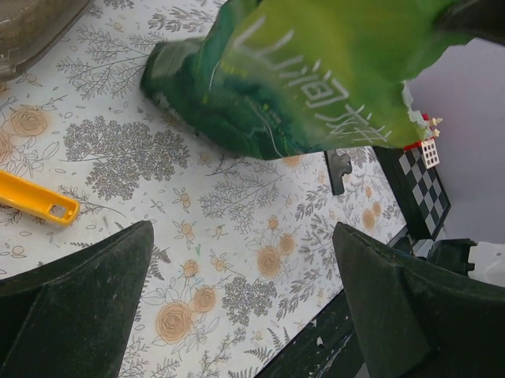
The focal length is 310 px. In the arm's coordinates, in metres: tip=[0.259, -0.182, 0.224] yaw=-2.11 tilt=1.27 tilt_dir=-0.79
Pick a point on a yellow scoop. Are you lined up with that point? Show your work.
Yellow scoop: pixel (21, 194)
Going straight down, the gripper lands at: (118, 258)
Error right in the image ≈ -0.089 m
Error up in the image ≈ 0.046 m
Image right, in the arm's axes = (cos(yaw), sin(yaw)) = (cos(-2.11), sin(-2.11)) = (-0.513, -0.858)
Image up, in the arm's axes = (-sin(yaw), cos(yaw)) = (0.858, -0.513)
Move = error right × image right + error up × image up = -0.089 × (-0.513, -0.858) + 0.046 × (0.858, -0.513) = (0.085, 0.053) m
New position = tip + move = (0.259, -0.182) + (0.085, 0.053) = (0.344, -0.129) m
Length of the move = √(0.085² + 0.053²) = 0.100 m
Lined up (within 0.02 m)? 0.100 ≥ 0.02, so no
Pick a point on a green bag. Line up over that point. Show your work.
Green bag: pixel (288, 78)
Going straight down, the gripper lands at: (118, 258)
Error right in the image ≈ 0.059 m
Error up in the image ≈ 0.129 m
Image right, in the arm's axes = (cos(yaw), sin(yaw)) = (cos(-2.11), sin(-2.11)) = (-0.513, -0.858)
Image up, in the arm's axes = (-sin(yaw), cos(yaw)) = (0.858, -0.513)
Move = error right × image right + error up × image up = 0.059 × (-0.513, -0.858) + 0.129 × (0.858, -0.513) = (0.080, -0.117) m
New position = tip + move = (0.259, -0.182) + (0.080, -0.117) = (0.339, -0.299) m
Length of the move = √(0.080² + (-0.117)²) = 0.142 m
Lined up before moving (within 0.02 m)? 0.142 ≥ 0.02, so no
